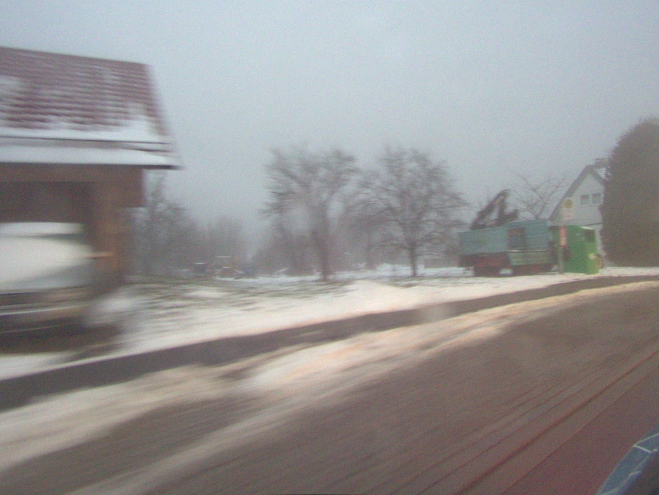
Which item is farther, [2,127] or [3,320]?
[2,127]

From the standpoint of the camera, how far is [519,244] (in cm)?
1851

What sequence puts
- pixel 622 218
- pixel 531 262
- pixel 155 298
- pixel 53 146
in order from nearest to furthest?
pixel 155 298, pixel 53 146, pixel 531 262, pixel 622 218

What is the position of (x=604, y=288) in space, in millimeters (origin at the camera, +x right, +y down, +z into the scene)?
(8666, 1252, 13184)

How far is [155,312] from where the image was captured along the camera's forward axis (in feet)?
21.8

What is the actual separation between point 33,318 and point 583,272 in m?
19.0

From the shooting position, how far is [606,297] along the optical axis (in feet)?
37.7

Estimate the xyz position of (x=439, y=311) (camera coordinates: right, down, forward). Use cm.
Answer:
(219, 123, 828)

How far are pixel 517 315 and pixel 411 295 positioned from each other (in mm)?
2271

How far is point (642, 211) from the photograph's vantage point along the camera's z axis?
2587 cm

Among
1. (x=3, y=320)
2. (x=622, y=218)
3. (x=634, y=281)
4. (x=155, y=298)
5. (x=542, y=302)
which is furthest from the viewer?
(x=622, y=218)

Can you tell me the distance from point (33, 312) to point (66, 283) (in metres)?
0.49

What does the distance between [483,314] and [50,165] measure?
9.38m

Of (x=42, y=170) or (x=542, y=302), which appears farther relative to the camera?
(x=542, y=302)

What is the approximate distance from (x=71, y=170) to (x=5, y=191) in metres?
1.56

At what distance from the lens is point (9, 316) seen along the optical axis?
4602 mm

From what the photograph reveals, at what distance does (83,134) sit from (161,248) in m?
31.2

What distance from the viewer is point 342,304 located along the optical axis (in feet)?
27.2

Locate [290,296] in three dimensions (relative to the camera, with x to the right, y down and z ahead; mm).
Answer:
(-869, 1043, 9063)

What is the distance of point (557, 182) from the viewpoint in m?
25.4

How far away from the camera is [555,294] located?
1125 centimetres

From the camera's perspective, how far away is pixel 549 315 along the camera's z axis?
866 centimetres

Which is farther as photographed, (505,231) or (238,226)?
(505,231)
